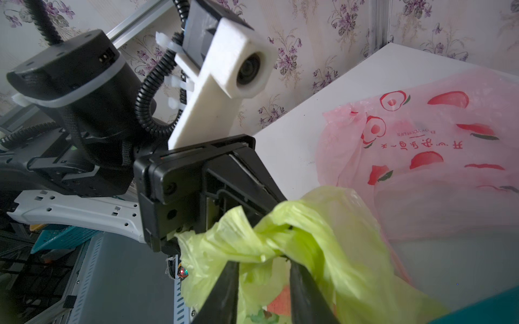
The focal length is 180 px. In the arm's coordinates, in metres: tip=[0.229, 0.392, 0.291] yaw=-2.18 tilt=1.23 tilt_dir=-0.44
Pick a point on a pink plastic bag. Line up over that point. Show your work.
Pink plastic bag: at (438, 180)
Where the gripper would land: (262, 264)
Offset right in the image ≈ 0.219 m
Offset up in the image ≈ 0.169 m
Image right, in the arm's axes = (cos(yaw), sin(yaw)) = (cos(-2.18), sin(-2.18)) = (-0.572, -0.820)
Image up, in the arm's axes = (-sin(yaw), cos(yaw)) = (0.820, -0.572)
Move = offset right * image right + offset up * image up = 0.219 * (-0.572, -0.820) + 0.169 * (0.820, -0.572) = (0.013, -0.276) m
Target = tip + move = (0.229, 0.392) + (0.013, -0.276) = (0.242, 0.116) m
Distance to move = sqrt(0.013^2 + (-0.276)^2) = 0.276 m
Lined up already (within 0.02 m)? 0.276 >= 0.02, so no
